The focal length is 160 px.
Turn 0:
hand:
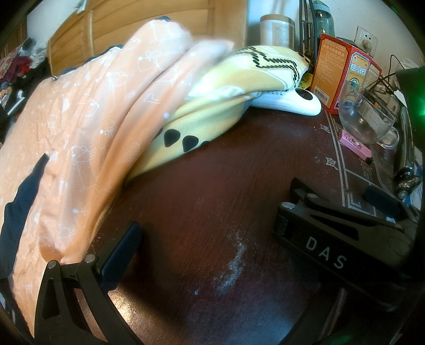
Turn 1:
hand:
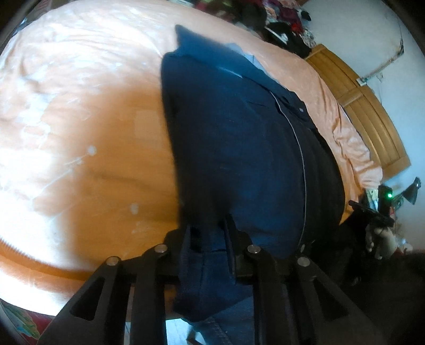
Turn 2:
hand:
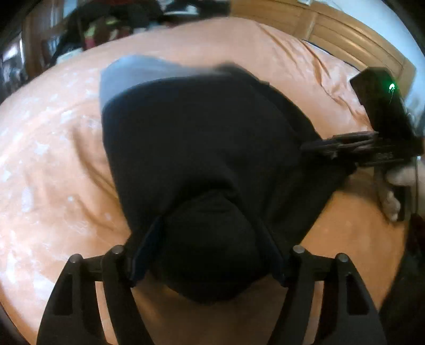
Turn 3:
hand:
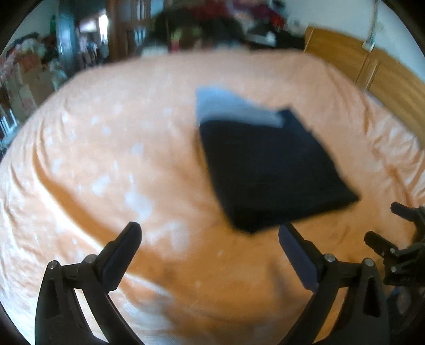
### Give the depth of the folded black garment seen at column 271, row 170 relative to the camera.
9.0 inches

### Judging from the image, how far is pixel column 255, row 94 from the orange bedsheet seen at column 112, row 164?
19.3 inches

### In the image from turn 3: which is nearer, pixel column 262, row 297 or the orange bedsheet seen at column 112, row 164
pixel column 262, row 297

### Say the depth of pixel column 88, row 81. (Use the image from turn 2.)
10.9 inches

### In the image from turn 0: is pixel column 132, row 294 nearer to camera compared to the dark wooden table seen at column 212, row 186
yes

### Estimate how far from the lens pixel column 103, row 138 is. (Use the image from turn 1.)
4.9 inches

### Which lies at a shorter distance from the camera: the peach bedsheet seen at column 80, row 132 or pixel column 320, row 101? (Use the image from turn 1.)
the peach bedsheet seen at column 80, row 132

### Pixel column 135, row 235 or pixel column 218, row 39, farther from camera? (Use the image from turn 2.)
pixel column 218, row 39

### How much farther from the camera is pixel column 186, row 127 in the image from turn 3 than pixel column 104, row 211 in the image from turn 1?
8.5 inches

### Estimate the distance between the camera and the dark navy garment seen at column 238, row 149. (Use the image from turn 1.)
6.9 inches

